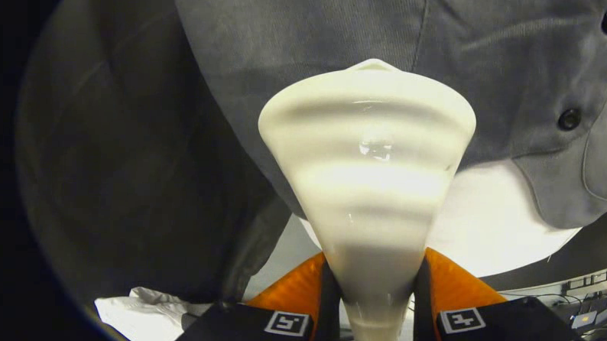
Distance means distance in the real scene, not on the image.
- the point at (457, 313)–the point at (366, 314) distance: 59mm.
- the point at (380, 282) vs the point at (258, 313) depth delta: 25mm.
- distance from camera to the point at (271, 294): 99mm.
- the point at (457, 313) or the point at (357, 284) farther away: The point at (357, 284).
